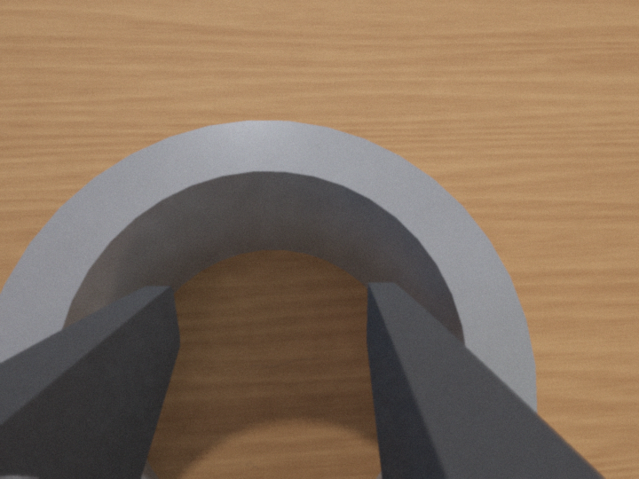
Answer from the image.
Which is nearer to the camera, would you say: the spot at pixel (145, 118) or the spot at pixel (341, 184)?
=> The spot at pixel (341, 184)
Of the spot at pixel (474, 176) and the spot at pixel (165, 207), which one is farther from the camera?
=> The spot at pixel (474, 176)
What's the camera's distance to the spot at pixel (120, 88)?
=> About 6.5 inches
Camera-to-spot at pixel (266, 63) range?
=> About 6.9 inches
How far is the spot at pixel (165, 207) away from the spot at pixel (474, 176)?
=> About 4.2 inches
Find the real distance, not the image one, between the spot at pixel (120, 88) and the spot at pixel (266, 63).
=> About 2.1 inches
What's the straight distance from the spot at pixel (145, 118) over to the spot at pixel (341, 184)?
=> About 3.6 inches
